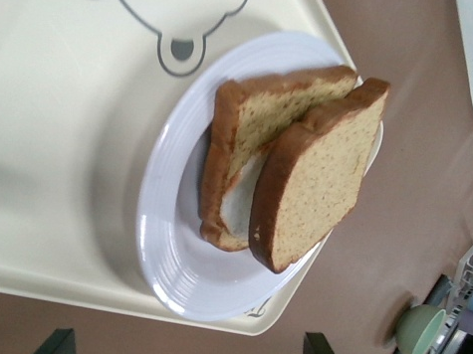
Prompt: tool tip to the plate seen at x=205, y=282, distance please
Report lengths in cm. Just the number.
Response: 15.7

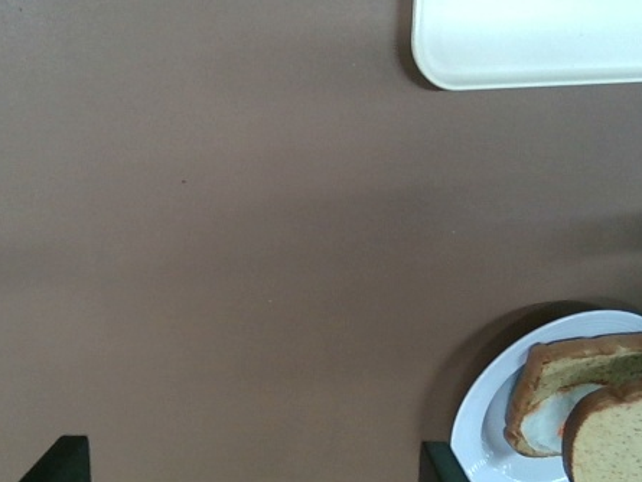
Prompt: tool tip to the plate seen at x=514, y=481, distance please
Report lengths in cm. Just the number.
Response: 44.3

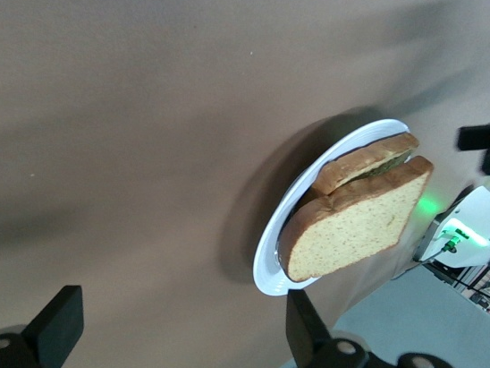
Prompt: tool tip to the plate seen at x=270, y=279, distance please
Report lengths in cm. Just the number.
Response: 20.8

